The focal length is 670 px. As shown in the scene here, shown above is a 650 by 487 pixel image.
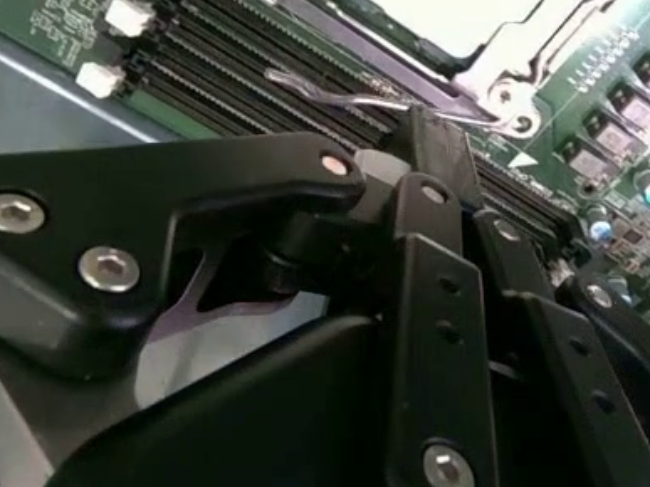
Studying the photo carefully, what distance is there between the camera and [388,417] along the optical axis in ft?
0.230

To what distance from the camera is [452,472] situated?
6.6 cm

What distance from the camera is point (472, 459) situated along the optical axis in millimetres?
69

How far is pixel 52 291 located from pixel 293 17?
126mm

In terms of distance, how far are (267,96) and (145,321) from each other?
12.9 centimetres

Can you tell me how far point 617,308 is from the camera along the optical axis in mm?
119

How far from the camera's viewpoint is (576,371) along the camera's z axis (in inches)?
3.48

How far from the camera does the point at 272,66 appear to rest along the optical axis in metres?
0.187

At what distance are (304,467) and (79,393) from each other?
2.6cm

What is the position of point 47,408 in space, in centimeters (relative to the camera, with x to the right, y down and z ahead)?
(-2.9, 1.7, 7.3)

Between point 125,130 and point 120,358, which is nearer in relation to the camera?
point 120,358

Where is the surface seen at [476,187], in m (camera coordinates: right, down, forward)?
(0.032, -0.012, 0.140)

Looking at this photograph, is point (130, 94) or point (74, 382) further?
point (130, 94)

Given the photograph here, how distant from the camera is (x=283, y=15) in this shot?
7.04 inches

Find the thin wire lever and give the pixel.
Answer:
(348, 96)

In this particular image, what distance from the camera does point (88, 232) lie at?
0.080 metres

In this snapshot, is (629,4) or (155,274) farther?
(629,4)
